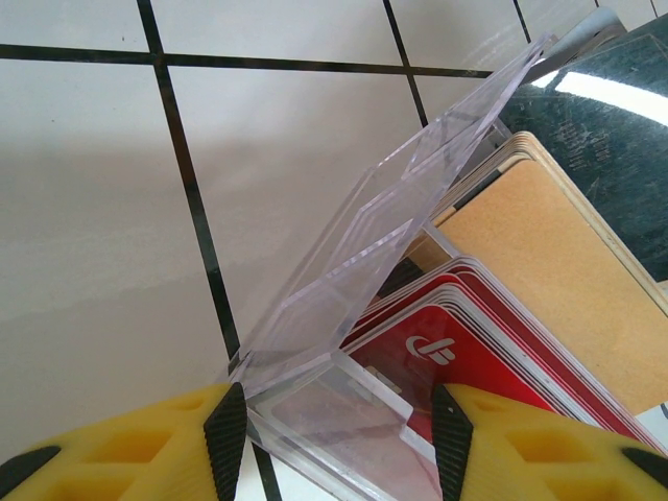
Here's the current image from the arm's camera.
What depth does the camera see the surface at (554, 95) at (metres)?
~0.099m

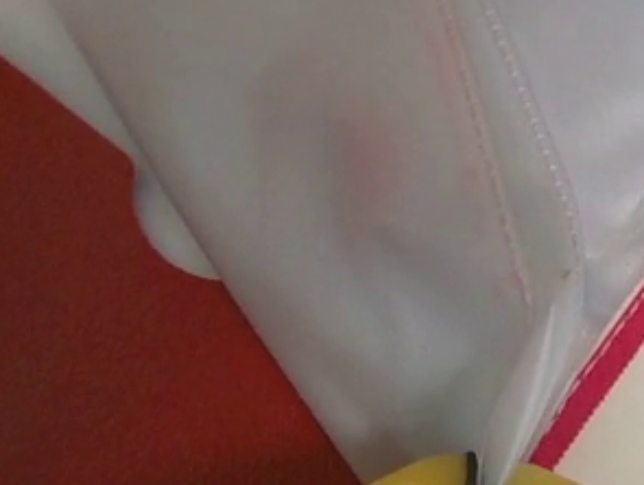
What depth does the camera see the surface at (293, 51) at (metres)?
~0.120m

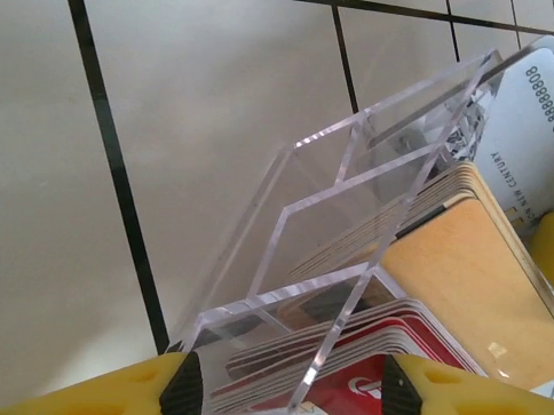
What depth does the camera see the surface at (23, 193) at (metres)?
~0.098m

